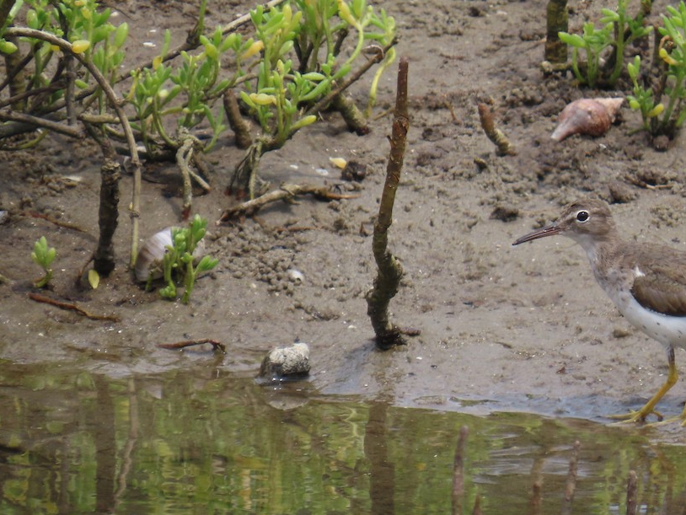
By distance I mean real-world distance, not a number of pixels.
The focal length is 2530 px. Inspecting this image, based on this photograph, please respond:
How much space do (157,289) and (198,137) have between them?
2114 millimetres

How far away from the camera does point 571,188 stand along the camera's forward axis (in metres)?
16.8

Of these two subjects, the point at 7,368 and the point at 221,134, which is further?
the point at 221,134

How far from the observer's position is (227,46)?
611 inches

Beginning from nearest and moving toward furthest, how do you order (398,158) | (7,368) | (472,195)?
(398,158) → (7,368) → (472,195)

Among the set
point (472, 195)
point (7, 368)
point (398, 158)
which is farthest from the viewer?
point (472, 195)

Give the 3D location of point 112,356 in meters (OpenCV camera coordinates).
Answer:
(-1.34, 0.58, 14.70)

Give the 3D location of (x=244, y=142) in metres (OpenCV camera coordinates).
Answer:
(-0.67, -0.79, 17.29)

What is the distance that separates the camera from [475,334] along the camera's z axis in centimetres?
1477

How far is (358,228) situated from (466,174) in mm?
1078

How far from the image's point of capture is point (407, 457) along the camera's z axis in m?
12.0

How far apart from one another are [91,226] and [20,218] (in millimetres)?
463

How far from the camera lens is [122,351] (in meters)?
14.8

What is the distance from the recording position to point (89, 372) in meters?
14.3

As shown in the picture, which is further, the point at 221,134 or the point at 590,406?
the point at 221,134

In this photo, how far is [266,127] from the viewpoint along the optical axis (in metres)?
16.7

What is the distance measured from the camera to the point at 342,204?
16.8 m

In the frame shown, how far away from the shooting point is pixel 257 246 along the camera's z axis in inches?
637

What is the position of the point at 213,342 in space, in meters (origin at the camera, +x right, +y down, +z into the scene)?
(-0.76, 0.50, 14.87)

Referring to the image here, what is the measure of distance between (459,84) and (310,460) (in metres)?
7.20

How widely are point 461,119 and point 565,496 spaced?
11.8 metres

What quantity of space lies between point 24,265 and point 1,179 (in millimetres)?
1107
